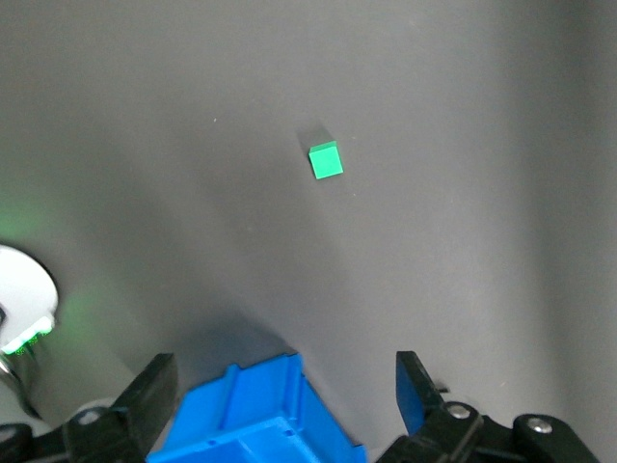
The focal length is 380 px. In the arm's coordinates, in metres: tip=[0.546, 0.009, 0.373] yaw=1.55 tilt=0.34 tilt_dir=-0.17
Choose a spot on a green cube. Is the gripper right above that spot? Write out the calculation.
Green cube: at (324, 156)
Going straight down, the gripper lands at: (316, 172)
Error right in the picture: about 0.011 m
Error up in the picture: about 0.020 m
Picture right, in the arm's axes = (cos(yaw), sin(yaw)) = (cos(1.55), sin(1.55)) = (0.021, 1.000)
Picture up, in the arm's axes = (-sin(yaw), cos(yaw)) = (-1.000, 0.021)
Move = error right * picture right + error up * picture up = 0.011 * (0.021, 1.000) + 0.020 * (-1.000, 0.021) = (-0.020, 0.011) m
Goal = tip + move = (0.546, 0.009) + (-0.020, 0.011) = (0.526, 0.020) m
Length of the move = sqrt((-0.020)^2 + 0.011^2) = 0.023 m
Lined up (within 0.02 m)? 0.023 >= 0.02, so no
